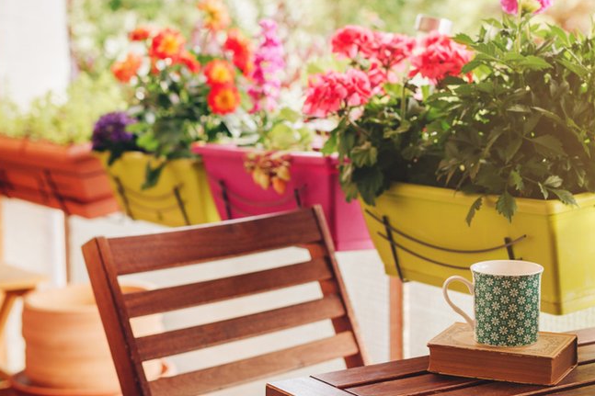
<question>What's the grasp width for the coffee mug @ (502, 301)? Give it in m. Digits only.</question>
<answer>0.10</answer>
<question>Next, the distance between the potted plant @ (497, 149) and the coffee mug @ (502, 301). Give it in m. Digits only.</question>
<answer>0.28</answer>
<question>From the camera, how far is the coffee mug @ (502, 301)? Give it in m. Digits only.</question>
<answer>1.48</answer>
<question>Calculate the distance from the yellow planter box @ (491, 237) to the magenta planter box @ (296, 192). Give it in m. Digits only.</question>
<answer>0.47</answer>
